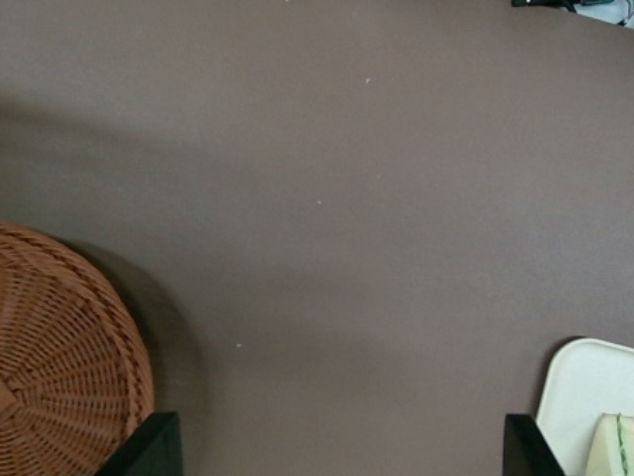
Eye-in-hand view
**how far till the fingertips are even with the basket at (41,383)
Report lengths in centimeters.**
27.7

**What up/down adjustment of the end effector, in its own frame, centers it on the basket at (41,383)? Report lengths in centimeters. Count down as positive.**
10.9

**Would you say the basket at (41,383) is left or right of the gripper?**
left

